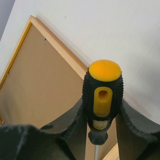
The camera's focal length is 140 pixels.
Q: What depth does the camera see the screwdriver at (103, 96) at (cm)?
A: 10.4 cm or so.
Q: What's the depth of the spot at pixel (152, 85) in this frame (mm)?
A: It's roughly 188 mm from the lens.
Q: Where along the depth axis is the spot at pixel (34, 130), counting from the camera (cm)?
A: About 3.6 cm from the camera.
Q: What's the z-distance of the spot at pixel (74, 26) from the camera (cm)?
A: Depth: 32.7 cm.
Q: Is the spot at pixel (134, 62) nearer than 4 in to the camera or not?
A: No.
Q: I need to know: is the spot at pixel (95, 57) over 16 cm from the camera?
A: Yes.
